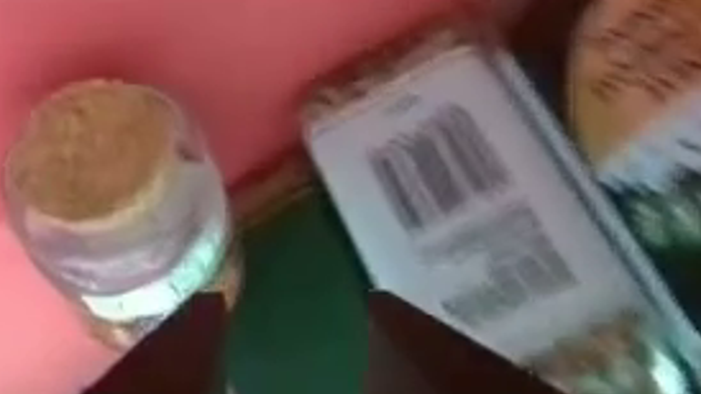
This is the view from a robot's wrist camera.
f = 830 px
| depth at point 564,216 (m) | 0.168 |
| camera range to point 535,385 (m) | 0.081 |
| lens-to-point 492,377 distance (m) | 0.082 |
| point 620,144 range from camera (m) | 0.162 |
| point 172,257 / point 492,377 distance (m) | 0.085 |
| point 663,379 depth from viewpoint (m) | 0.154 |
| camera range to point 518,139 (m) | 0.175 |
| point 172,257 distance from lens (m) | 0.153 |
